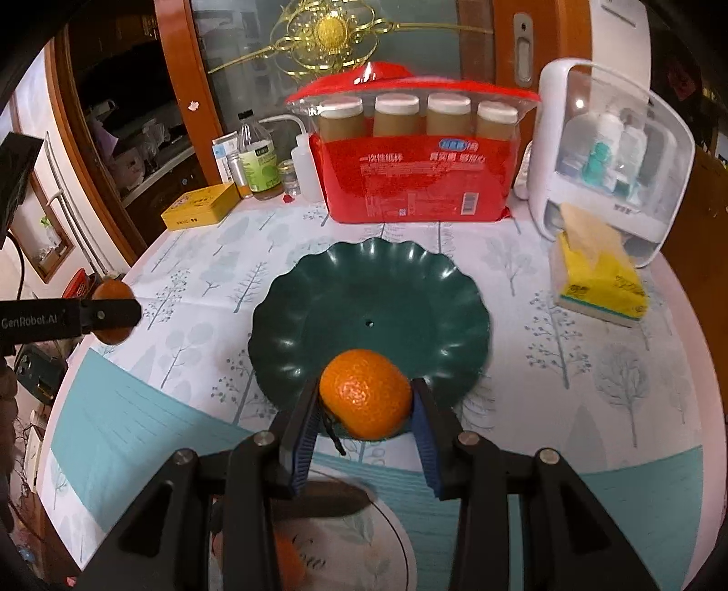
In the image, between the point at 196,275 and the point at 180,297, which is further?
the point at 196,275

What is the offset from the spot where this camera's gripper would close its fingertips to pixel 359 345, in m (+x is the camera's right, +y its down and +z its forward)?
(-0.006, -0.004, 0.148)

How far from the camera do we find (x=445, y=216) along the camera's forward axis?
39.3 cm

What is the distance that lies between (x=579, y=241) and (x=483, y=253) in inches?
5.41

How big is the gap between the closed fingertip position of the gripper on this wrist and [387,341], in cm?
14.9

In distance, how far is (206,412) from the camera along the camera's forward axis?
0.819 ft

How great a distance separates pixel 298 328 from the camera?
0.983 feet

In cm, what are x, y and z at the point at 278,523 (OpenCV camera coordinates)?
(-7.4, 17.9, 17.8)

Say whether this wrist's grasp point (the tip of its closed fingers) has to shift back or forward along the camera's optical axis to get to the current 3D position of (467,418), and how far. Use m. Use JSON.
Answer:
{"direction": "forward", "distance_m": 0.094}

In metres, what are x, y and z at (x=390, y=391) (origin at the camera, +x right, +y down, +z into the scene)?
(0.010, 0.030, 0.105)

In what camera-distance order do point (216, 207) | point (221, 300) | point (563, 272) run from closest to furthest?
point (563, 272), point (221, 300), point (216, 207)

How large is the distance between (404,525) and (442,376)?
0.450 feet

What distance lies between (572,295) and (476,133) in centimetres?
23.6

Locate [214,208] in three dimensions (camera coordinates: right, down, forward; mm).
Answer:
(-307, -214, 480)

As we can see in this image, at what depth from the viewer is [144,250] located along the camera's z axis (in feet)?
3.303

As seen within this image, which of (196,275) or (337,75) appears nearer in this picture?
(337,75)

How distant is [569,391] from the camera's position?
0.217 m

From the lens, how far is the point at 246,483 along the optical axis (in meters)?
0.057

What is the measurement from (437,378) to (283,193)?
49.4cm

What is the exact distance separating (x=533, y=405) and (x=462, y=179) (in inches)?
11.64

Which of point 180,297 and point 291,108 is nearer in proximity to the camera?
point 291,108

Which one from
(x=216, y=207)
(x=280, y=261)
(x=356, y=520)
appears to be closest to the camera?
(x=356, y=520)

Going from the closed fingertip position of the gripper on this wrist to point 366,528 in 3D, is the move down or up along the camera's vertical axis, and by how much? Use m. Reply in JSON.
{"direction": "down", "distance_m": 0.136}

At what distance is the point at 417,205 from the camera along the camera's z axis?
380mm

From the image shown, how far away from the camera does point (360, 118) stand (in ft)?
0.929

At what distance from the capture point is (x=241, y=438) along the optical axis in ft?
0.756

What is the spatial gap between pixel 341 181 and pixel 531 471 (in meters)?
0.380
